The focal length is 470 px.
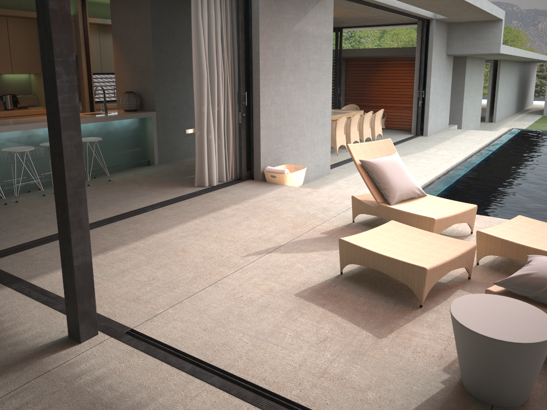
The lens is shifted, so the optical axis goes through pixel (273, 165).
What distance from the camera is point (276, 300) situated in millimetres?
3311

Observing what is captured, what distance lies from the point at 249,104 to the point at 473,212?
349cm

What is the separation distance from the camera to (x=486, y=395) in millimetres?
2266

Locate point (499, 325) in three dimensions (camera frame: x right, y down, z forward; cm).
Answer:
(107, 76, 224)

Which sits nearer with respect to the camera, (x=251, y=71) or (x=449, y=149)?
(x=251, y=71)

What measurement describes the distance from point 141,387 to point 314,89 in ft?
20.3

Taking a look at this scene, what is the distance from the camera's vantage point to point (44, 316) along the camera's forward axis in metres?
3.07

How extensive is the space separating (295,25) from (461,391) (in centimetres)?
587

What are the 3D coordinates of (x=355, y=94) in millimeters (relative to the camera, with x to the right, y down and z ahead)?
(3386, -2941, 19491)

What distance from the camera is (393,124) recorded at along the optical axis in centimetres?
1880

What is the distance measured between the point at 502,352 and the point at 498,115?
23710 mm

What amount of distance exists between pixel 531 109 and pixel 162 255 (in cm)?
3284

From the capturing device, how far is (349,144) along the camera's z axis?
16.2 feet

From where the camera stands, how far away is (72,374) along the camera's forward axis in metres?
2.48

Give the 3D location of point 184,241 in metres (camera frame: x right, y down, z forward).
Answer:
(-0.85, 0.72, 4.47)

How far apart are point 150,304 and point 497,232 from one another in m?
2.77

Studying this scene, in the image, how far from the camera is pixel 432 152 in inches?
433

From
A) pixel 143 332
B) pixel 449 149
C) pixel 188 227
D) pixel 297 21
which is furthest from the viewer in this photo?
pixel 449 149

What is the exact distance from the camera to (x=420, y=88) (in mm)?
13380

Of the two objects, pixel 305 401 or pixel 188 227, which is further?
pixel 188 227

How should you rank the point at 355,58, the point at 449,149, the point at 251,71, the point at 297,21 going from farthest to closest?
the point at 355,58
the point at 449,149
the point at 297,21
the point at 251,71

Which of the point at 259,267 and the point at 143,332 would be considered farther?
the point at 259,267

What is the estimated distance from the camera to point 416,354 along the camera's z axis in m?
2.68
